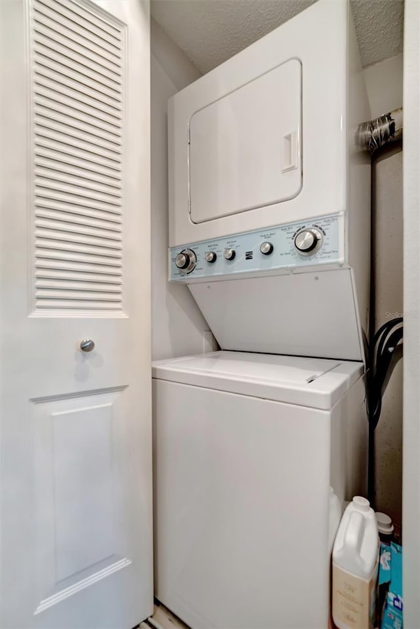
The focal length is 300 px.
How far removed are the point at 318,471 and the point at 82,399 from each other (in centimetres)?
83

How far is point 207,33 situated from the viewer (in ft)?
5.27

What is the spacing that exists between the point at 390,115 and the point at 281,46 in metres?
0.66

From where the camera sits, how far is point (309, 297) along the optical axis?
1.34 metres

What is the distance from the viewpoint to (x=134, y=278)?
1.27 m

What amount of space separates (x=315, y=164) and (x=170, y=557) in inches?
67.4

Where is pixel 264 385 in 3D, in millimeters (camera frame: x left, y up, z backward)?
(-177, -234, -995)

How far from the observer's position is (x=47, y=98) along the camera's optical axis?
102cm

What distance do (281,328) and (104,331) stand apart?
33.5 inches

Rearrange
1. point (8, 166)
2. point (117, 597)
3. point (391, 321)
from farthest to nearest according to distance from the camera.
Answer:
point (391, 321) → point (117, 597) → point (8, 166)

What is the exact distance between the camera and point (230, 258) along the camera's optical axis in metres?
1.37

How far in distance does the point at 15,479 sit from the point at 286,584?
0.91 m

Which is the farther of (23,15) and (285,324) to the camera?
(285,324)

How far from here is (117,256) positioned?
122cm

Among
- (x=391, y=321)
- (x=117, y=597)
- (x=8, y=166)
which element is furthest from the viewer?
(x=391, y=321)

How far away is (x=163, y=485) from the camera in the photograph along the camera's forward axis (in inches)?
53.2

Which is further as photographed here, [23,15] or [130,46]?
[130,46]

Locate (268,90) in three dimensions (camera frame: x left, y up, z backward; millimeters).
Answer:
(-238, 911, -1233)

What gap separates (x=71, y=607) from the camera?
3.52 feet

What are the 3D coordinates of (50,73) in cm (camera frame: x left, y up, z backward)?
(54, 81, -102)

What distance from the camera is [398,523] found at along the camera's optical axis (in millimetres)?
1620

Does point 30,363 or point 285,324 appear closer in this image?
point 30,363

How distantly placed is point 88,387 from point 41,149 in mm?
836
